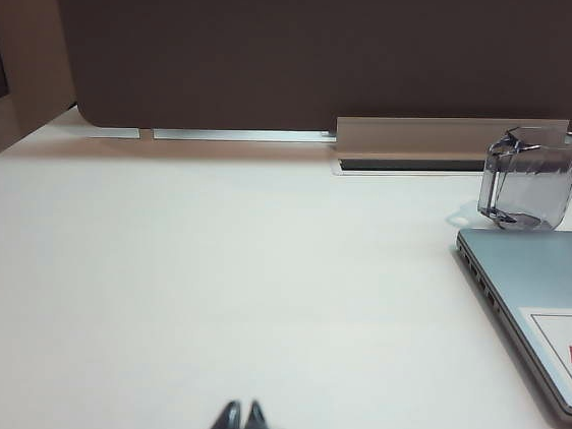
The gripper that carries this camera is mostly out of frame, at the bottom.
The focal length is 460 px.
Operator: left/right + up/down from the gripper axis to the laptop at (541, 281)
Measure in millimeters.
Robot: Go 220 millimeters to the right and 146 millimeters down.
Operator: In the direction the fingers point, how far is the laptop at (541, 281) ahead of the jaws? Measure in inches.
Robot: Approx. 10.3 inches.
